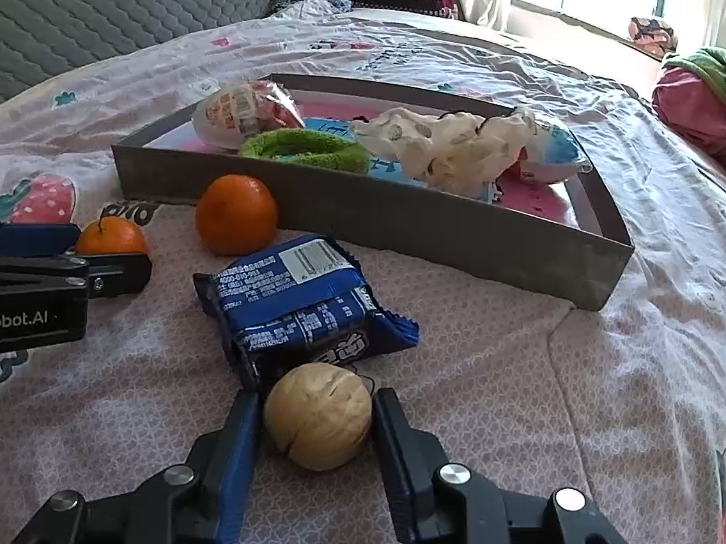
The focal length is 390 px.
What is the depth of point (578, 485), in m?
0.101
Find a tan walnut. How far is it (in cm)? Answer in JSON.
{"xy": [318, 415], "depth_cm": 10.3}
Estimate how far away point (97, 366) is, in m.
0.138
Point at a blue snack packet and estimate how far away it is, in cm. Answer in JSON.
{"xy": [296, 299], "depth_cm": 13.4}
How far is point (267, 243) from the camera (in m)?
0.184
